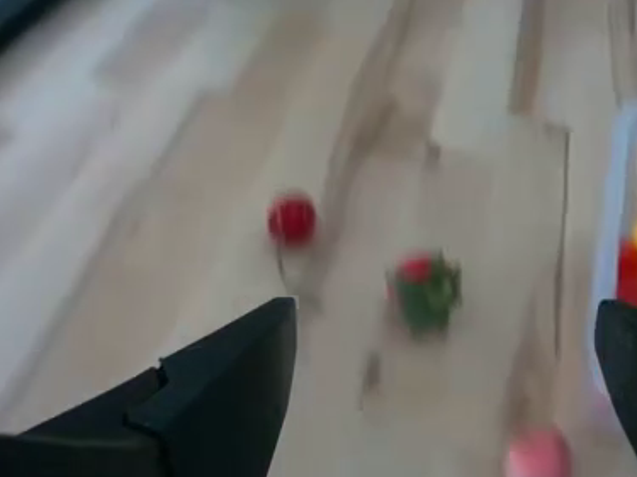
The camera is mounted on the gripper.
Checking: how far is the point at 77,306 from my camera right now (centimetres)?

27.0cm

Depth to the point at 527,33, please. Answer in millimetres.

401mm

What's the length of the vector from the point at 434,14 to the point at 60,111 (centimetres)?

26.6cm

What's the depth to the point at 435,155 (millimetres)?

326mm

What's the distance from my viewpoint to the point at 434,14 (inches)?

16.2in

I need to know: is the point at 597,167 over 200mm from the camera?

yes

